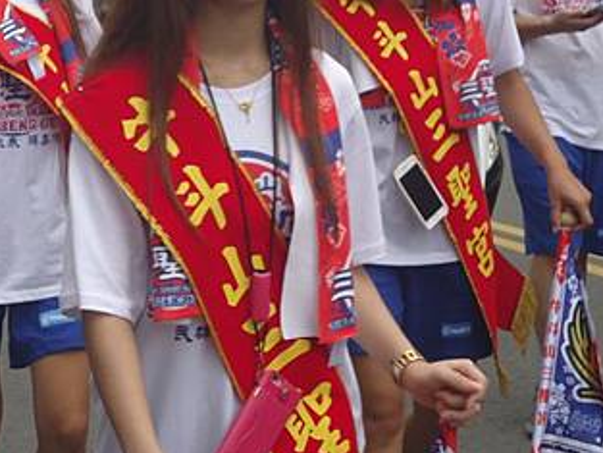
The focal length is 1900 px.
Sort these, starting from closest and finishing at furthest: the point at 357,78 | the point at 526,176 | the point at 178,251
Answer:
the point at 178,251 → the point at 357,78 → the point at 526,176

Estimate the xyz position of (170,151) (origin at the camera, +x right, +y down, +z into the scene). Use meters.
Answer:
(-0.21, -0.12, 3.11)

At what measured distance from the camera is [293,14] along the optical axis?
331cm

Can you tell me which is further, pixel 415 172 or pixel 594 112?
pixel 594 112

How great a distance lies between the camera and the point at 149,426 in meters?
2.95

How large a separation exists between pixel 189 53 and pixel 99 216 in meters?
0.32

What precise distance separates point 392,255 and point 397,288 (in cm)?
10

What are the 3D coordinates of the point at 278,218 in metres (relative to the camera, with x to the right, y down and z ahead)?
(-0.04, -0.01, 3.15)

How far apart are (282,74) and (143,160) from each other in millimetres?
314

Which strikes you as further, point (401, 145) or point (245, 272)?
point (401, 145)

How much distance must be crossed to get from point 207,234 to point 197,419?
31 cm

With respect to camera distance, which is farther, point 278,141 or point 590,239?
point 590,239

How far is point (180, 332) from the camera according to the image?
3129 mm

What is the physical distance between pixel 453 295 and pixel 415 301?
0.32ft

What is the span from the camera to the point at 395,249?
4.79 m

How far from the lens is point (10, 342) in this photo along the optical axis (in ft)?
15.7

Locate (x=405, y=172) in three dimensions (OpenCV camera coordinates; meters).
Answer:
(0.26, -0.13, 4.74)

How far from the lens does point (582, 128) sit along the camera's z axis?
6646 millimetres

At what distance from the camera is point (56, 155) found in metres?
4.82

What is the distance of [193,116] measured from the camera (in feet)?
10.3

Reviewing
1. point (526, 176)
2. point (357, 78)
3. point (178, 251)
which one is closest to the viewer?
point (178, 251)

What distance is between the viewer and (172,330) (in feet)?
10.3

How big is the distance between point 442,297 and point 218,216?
6.02 feet
